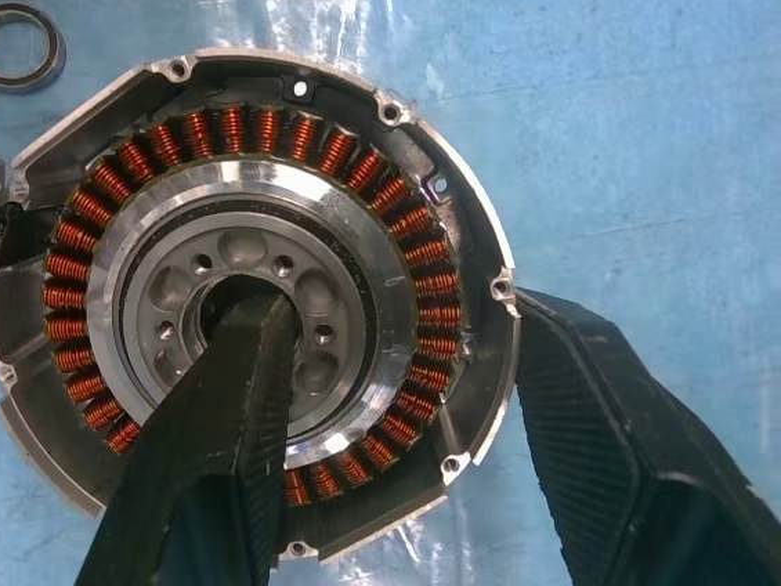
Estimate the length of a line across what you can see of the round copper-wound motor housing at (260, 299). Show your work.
Actual span: about 9.1 cm
Edges: (29, 247), (515, 357)
Span in the image = sqrt((515 - 29)^2 + (357 - 247)^2) = 498 px
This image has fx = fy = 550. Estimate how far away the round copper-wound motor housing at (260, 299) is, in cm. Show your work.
Distance = focal length * actual span / span in the image = 550 * 9.1 / 498 = 10.1 cm
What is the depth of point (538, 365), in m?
0.088
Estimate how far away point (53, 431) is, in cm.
10.4
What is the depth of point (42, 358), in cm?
10.6
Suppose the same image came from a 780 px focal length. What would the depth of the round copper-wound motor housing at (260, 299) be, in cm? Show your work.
Distance = focal length * actual span / span in the image = 780 * 9.1 / 498 = 14.3 cm
